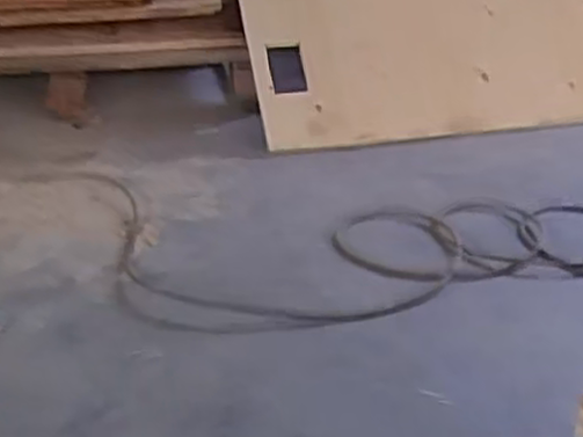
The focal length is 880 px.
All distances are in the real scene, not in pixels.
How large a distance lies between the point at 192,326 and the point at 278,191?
536 millimetres

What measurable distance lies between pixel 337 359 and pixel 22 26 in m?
1.21

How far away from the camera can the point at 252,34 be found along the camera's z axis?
2.21m

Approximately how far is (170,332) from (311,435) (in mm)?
310

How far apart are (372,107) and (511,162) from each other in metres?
0.38

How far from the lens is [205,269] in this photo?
1.50 metres

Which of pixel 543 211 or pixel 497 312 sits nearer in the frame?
pixel 497 312

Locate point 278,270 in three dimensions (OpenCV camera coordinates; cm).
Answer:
(-2.2, 9.1, 152.8)

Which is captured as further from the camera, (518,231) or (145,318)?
(518,231)

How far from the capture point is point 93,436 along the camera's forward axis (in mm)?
1155

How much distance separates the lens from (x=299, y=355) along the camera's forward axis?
1322mm

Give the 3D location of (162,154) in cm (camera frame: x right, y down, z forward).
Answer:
(-28.9, -14.3, 199.0)

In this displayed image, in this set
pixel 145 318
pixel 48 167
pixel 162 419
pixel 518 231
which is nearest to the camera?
pixel 162 419

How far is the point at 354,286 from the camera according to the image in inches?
58.71

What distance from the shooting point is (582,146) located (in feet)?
7.02

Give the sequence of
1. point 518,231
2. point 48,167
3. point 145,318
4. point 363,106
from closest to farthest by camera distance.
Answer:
point 145,318
point 518,231
point 48,167
point 363,106

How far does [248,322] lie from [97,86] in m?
1.05

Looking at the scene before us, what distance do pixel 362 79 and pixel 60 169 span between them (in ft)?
2.46

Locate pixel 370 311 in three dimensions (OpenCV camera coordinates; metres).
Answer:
(0.129, 0.151, 1.426)

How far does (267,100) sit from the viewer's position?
217.3cm

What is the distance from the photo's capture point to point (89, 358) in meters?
1.30

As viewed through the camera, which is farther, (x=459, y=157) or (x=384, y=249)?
(x=459, y=157)

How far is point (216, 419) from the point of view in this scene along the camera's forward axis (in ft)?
3.93
